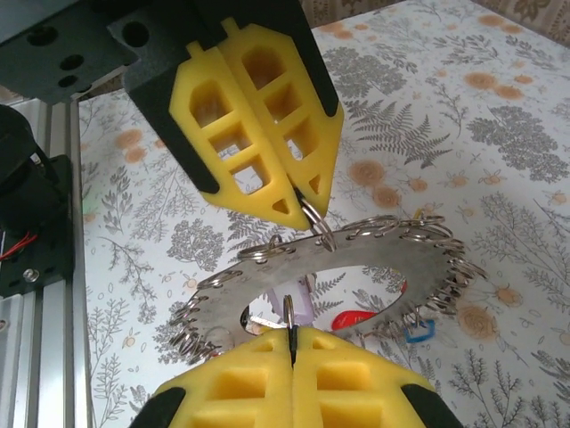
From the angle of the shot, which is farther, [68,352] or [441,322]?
[68,352]

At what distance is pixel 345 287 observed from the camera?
0.315 metres

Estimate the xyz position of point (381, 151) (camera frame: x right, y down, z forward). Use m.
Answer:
(0.112, -0.075, 0.416)

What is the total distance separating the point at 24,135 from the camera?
0.328 m

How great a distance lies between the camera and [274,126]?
10.1 centimetres

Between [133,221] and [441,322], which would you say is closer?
[441,322]

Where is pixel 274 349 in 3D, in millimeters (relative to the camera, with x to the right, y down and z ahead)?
(-3, 31, 79)

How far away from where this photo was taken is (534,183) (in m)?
0.362

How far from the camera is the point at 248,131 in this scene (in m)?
0.098

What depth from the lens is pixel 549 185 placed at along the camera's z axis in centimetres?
35.9

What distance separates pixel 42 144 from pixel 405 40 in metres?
0.582

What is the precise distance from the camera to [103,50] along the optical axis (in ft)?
0.325

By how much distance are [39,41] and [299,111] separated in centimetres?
6.7

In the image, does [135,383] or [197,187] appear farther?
[135,383]

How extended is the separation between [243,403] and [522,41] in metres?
0.664

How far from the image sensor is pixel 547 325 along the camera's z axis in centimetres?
27.6

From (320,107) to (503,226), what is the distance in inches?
12.19
